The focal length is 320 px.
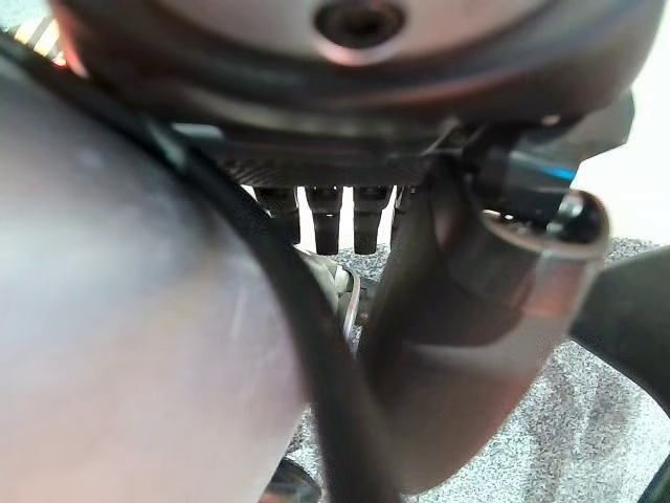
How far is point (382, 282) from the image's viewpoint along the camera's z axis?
0.251ft

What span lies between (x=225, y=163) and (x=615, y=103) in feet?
0.241

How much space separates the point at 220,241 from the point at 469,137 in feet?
0.173

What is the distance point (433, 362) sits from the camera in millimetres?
63

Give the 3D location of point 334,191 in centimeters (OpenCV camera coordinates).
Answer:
(-0.6, -2.9, 12.4)

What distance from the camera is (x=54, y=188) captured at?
2.93 inches

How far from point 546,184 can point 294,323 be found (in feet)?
0.184

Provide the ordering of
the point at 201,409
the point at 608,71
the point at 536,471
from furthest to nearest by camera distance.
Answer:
the point at 536,471
the point at 201,409
the point at 608,71

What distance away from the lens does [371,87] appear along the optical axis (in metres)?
0.048

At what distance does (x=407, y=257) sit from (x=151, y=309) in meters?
0.049

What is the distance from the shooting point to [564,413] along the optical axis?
0.493 meters

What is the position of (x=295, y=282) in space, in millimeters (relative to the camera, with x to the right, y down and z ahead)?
(-12, 4, 73)

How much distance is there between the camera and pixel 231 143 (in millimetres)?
62

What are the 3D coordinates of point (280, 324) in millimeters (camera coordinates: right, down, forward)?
(-18, 15, 80)

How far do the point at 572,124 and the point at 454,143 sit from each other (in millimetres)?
18

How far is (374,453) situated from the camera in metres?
0.064

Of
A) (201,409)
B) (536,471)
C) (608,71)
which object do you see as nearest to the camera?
(608,71)

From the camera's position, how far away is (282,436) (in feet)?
0.295

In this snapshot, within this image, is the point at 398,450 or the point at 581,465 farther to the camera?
the point at 581,465

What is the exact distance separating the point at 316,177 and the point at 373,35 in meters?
0.042

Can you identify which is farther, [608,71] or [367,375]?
[367,375]

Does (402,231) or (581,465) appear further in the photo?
(581,465)

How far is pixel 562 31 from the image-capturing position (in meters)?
0.039
